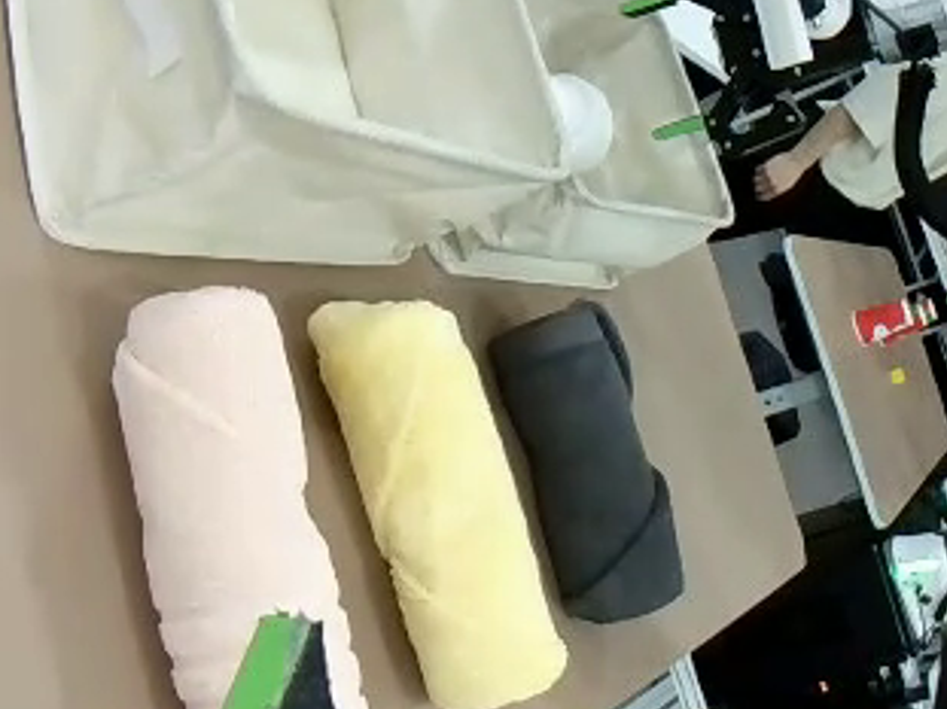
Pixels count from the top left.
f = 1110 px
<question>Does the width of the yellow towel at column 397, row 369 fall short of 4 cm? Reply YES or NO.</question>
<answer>NO</answer>
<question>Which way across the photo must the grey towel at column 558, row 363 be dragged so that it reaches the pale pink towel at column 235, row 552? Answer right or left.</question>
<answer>Left</answer>
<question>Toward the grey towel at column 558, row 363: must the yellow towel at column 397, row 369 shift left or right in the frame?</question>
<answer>Right</answer>
